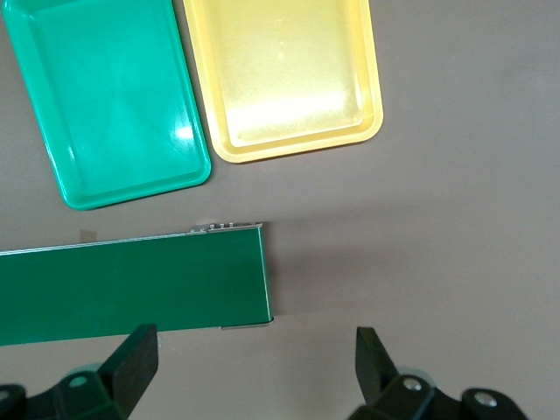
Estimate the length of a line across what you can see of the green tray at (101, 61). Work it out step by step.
Real size ≈ 24.7 cm
Opposite edges: (34, 108), (186, 71)
Size in the image = √((186 - 34)² + (108 - 71)²) = 156 px
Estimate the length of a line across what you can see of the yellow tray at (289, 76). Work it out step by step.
Real size ≈ 26.5 cm
Opposite edges: (200, 83), (375, 58)
Size in the image = √((375 - 200)² + (83 - 58)²) = 177 px
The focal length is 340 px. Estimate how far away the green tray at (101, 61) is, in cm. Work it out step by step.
Depth = focal length · real size / size in the image = 340 · 24.7 / 156 = 53.8 cm
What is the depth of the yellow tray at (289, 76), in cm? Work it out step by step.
Depth = focal length · real size / size in the image = 340 · 26.5 / 177 = 50.9 cm
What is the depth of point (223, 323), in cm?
52.6
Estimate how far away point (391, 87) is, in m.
0.529
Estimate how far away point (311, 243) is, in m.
0.572
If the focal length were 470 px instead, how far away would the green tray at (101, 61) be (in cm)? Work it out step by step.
Depth = focal length · real size / size in the image = 470 · 24.7 / 156 = 74.4 cm
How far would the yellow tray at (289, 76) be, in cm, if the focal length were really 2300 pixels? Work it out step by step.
Depth = focal length · real size / size in the image = 2300 · 26.5 / 177 = 344.4 cm
